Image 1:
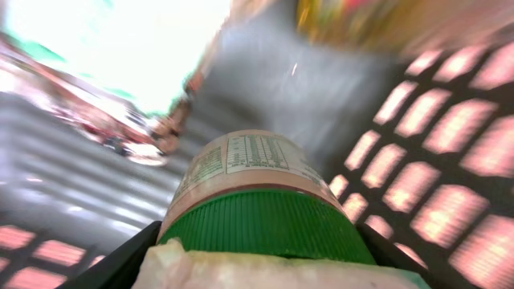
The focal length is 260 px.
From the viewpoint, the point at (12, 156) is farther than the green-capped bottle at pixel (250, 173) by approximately 4.0 in.
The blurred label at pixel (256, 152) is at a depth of 3.7 in.
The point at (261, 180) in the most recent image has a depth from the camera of 3.0 in.
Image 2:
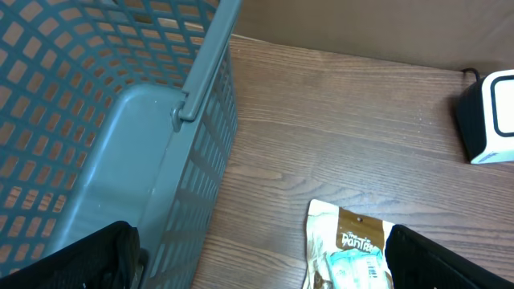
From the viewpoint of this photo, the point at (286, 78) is 19.4 in away.
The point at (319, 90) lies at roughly 18.8 in from the camera.
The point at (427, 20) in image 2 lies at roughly 15.4 in from the camera.
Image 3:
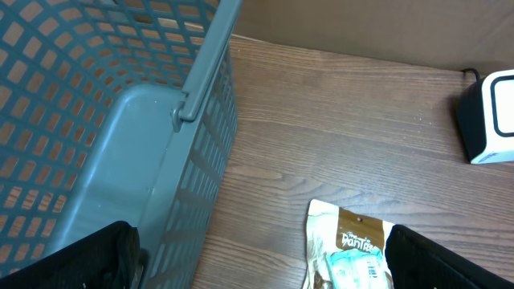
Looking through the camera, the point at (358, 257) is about 13.6 in away.
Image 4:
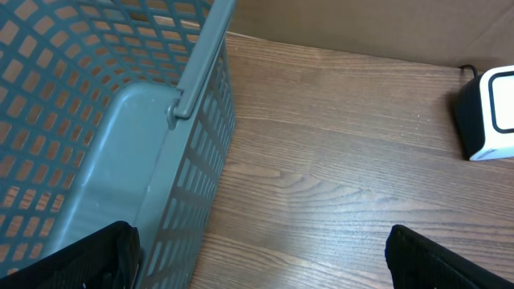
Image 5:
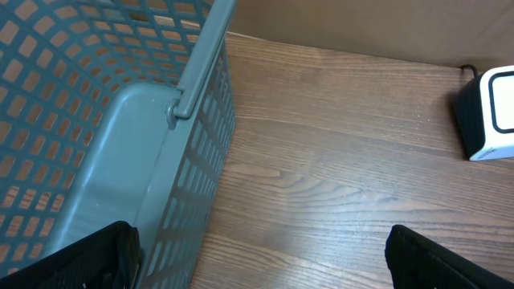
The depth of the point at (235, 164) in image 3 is 17.6 in.
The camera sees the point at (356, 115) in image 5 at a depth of 18.0 in.
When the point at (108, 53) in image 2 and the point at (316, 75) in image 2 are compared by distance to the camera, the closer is the point at (108, 53) in image 2.
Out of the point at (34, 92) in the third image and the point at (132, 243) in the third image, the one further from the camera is the point at (34, 92) in the third image.
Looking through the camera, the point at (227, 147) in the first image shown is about 4.0 in away.
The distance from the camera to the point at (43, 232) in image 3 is 14.6 in.
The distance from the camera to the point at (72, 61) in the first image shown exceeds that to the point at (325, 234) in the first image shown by 1.9 in.
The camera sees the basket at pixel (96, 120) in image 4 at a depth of 17.5 in.
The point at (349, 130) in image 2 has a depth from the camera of 17.7 in.
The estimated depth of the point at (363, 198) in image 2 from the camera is 16.2 in.
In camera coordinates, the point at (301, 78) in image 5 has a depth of 19.3 in.
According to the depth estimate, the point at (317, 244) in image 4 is 15.6 in from the camera.
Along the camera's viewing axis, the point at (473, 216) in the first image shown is 4.1 in out.
